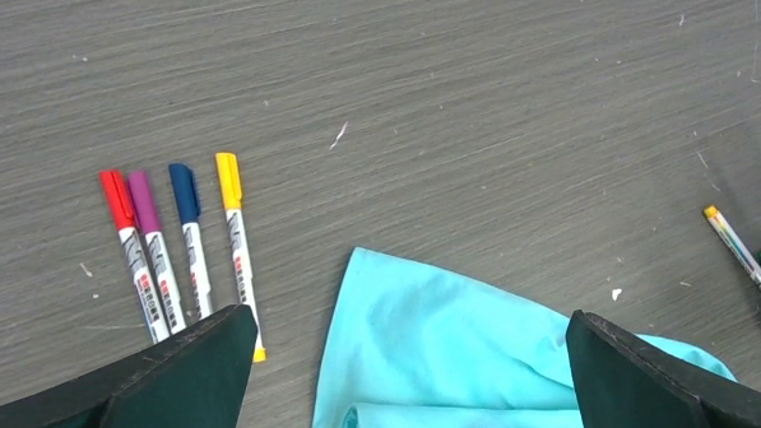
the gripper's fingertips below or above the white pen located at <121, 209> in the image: below
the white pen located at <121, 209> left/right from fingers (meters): 0.181 left
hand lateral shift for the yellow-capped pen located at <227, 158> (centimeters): 12.3 left
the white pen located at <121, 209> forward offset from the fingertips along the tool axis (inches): 6.3
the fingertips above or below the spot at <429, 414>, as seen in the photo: above
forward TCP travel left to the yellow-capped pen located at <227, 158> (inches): 7.9
